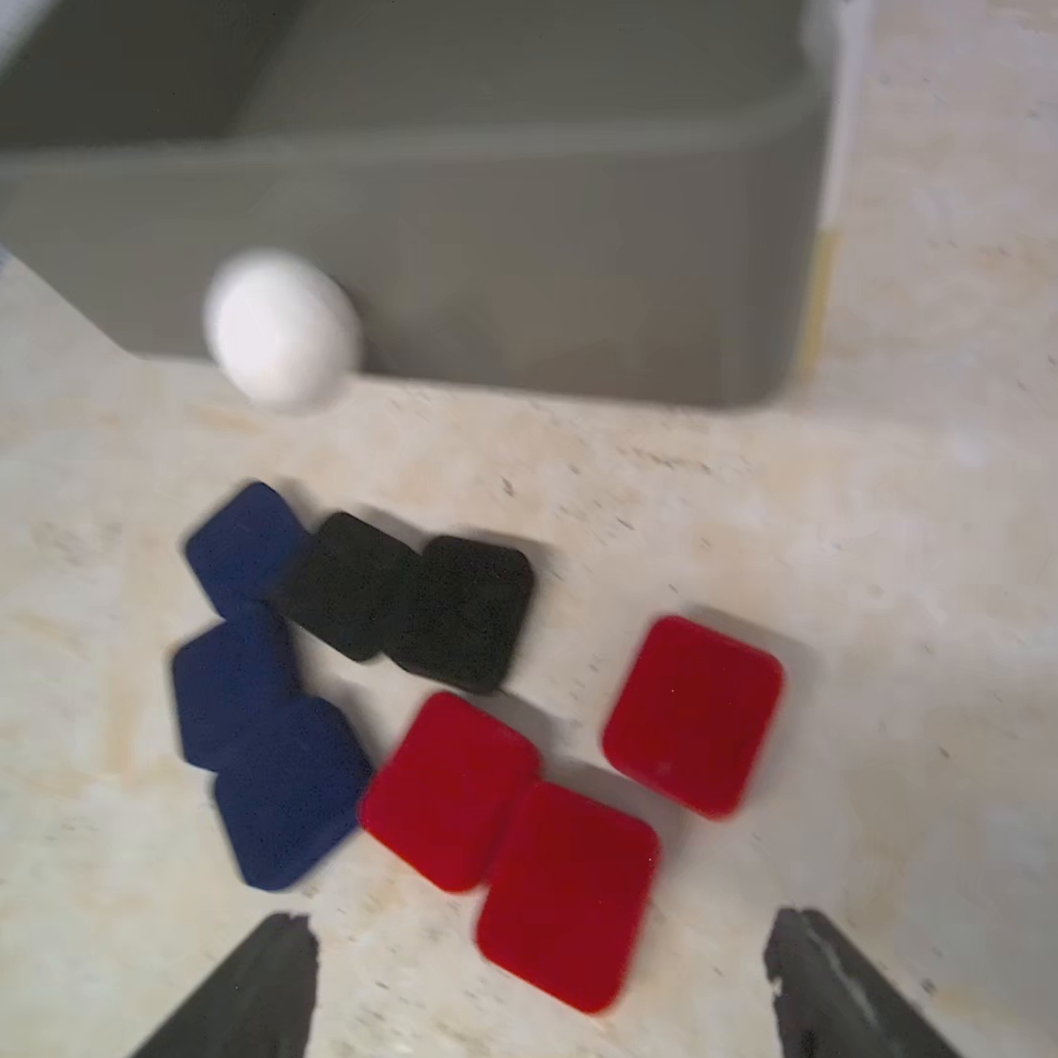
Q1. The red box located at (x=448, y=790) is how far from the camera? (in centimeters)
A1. About 24.0 cm

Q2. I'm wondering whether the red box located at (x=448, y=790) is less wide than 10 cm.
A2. Yes

